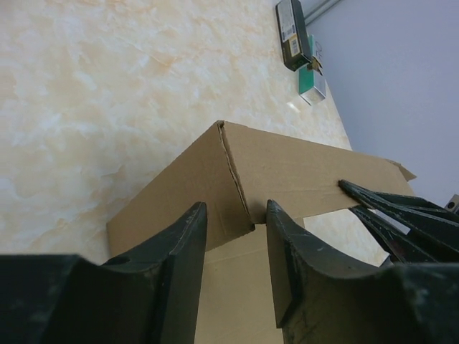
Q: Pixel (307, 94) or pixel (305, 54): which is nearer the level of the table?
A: Pixel (307, 94).
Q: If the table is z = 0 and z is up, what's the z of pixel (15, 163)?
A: 0 mm.
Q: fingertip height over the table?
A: 173 mm.
